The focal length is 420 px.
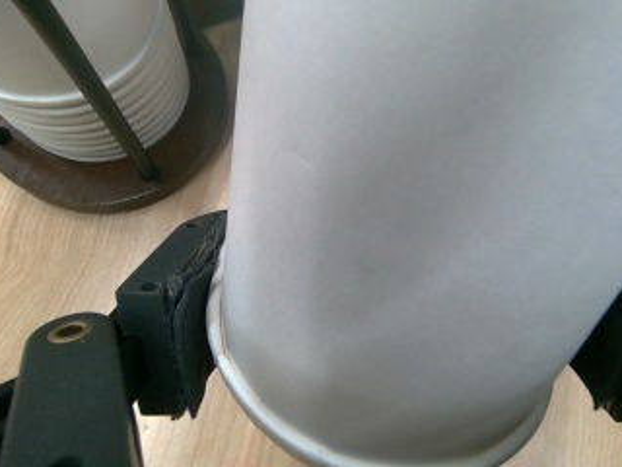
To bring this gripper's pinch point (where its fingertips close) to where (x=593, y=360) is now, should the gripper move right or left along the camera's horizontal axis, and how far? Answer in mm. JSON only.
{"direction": "right", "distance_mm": 32}

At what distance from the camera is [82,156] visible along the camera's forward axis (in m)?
0.180

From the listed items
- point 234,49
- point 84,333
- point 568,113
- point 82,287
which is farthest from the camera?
point 234,49

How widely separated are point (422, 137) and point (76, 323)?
5.5 centimetres

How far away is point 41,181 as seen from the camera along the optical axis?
0.183 meters

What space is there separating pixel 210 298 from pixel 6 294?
0.493 ft

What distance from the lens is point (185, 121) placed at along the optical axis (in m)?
0.193

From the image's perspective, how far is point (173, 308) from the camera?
0.066 m

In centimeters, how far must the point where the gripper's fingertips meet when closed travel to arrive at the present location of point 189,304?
5.6

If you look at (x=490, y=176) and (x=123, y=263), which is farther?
(x=123, y=263)

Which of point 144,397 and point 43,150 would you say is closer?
point 144,397

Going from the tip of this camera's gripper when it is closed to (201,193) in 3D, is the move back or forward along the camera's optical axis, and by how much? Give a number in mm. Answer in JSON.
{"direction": "forward", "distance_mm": 84}

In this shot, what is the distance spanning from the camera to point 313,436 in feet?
0.197

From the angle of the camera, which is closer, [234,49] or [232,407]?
[232,407]

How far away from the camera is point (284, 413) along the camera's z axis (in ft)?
0.199

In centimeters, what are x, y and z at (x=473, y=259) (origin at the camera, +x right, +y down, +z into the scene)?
(1.7, 0.3, 4.2)

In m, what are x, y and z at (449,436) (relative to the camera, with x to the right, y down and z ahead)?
(0.019, 0.028, 0.057)

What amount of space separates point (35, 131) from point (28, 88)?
1.11 inches

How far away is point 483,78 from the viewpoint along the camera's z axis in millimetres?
34

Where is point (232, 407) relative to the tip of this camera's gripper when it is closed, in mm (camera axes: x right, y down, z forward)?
(-48, 63, 59)

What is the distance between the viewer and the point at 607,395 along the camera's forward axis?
2.58 inches

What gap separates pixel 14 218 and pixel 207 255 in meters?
0.156

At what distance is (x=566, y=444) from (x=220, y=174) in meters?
0.195

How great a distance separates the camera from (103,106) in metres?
0.130

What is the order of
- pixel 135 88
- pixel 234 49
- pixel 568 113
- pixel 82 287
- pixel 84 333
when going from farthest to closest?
pixel 234 49 > pixel 82 287 > pixel 135 88 > pixel 84 333 > pixel 568 113

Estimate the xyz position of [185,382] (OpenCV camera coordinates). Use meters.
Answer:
(-0.020, 0.024, 0.069)

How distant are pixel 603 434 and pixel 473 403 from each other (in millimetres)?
177
